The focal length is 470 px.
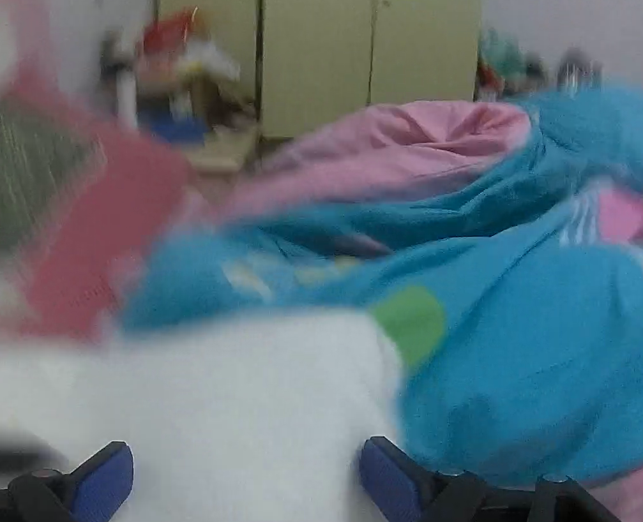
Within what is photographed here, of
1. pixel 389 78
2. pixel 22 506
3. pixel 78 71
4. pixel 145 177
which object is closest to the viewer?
pixel 22 506

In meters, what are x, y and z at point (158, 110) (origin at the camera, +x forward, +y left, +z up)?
(1.093, 0.386, 0.383)

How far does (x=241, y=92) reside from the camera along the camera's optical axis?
1.36 meters

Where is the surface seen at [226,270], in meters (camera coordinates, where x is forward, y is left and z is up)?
(0.313, 0.063, -0.006)

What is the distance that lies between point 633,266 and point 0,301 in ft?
1.53

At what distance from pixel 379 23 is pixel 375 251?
4.029ft

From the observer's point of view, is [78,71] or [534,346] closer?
[534,346]

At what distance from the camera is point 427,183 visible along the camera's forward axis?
363 millimetres

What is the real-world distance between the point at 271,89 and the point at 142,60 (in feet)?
1.29

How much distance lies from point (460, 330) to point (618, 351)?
88 millimetres

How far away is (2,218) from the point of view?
0.39m

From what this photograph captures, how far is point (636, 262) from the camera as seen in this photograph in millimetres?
248

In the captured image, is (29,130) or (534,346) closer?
(534,346)

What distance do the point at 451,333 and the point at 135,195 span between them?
0.50 m

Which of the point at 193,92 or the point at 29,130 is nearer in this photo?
the point at 29,130

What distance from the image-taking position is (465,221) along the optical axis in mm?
327

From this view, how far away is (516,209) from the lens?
32.8 centimetres

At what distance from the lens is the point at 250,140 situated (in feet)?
4.23

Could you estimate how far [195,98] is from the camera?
1.15 m

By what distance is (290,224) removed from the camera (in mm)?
375

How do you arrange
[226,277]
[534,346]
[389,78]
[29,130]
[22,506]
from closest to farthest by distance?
[22,506] < [534,346] < [226,277] < [29,130] < [389,78]

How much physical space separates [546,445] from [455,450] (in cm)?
4.6

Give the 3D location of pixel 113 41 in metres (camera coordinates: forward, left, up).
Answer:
(1.149, 0.546, 0.636)
